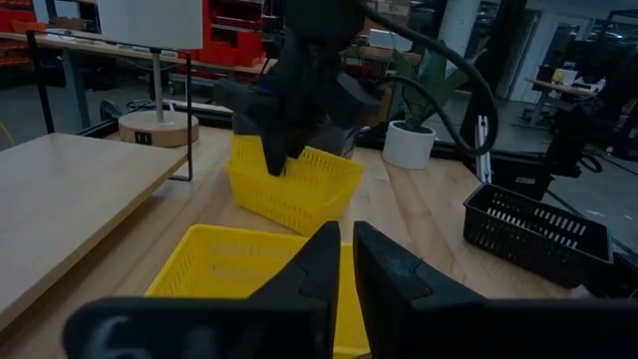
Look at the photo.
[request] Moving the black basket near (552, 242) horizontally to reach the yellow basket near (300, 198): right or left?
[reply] Left
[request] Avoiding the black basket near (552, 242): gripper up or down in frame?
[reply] Up
